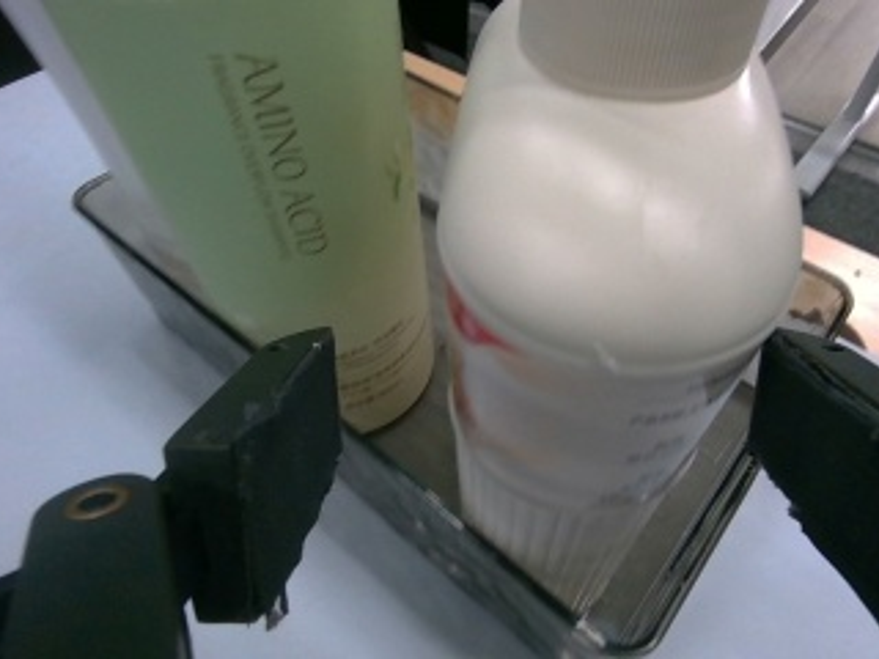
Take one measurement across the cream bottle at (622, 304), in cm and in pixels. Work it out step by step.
Actual size ≈ 4.9 cm
Edges: (446, 304), (786, 304)
Size in pixels = 786 - 446 = 340 px
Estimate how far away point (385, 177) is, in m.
0.17
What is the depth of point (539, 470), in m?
0.11
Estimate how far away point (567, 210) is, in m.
0.08
